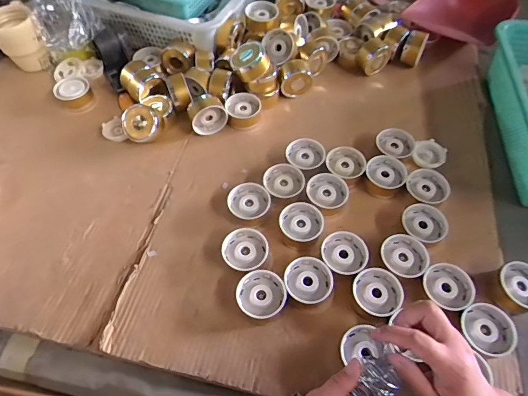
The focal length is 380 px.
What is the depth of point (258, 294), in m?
0.53
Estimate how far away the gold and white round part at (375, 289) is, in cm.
54.6
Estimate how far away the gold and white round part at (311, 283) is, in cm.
55.3
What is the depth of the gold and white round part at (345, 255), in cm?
57.3
